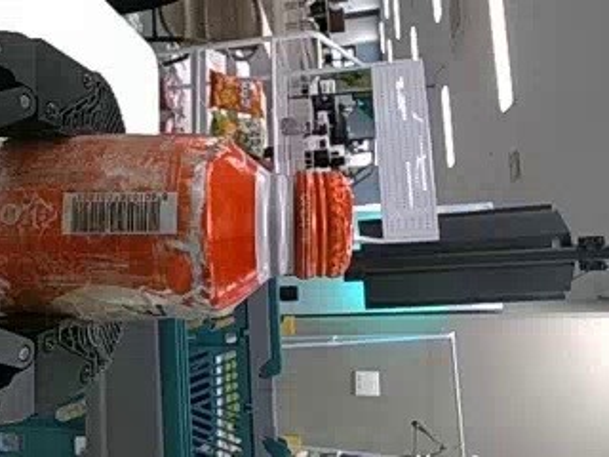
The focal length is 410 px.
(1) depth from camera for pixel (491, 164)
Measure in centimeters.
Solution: 461.4 cm.
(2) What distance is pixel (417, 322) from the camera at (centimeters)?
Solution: 218.1 cm.
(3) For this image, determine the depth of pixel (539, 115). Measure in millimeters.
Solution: 3536 mm.
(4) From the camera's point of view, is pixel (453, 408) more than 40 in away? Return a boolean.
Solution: True
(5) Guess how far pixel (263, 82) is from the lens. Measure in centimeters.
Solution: 165.9 cm.
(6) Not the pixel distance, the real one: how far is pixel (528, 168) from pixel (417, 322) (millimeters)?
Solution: 2328 mm.
